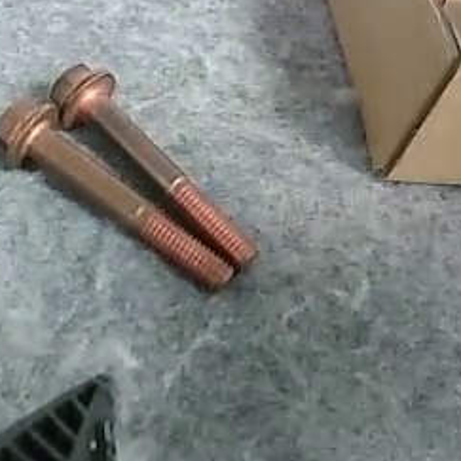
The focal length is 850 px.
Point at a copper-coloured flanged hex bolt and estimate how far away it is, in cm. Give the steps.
Position in the image: (27, 133)
Edge pixels: (6, 112), (184, 272)
Size in pixels = sqrt((184 - 6)**2 + (272 - 112)**2) = 239 px
Real size ~ 6.5 cm
Depth = focal length * real size / size in pixels = 850 * 6.5 / 239 = 23.1 cm
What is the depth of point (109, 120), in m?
0.25
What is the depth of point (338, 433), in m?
0.21
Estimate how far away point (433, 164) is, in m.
0.26
